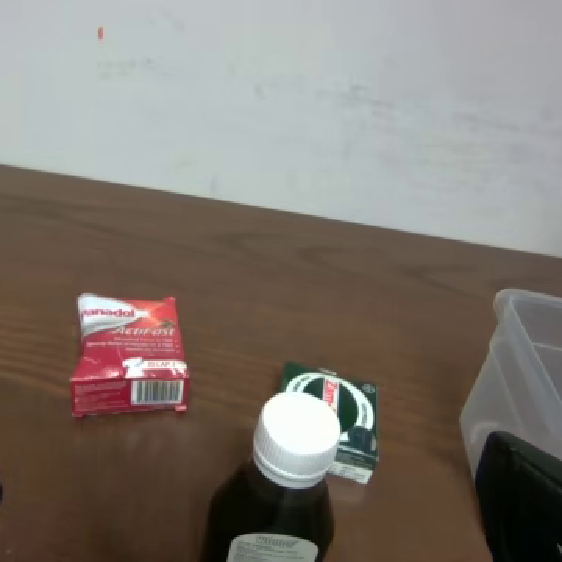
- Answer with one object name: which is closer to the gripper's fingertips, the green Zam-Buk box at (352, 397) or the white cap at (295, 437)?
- the white cap
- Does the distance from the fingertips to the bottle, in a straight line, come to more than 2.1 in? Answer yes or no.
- yes
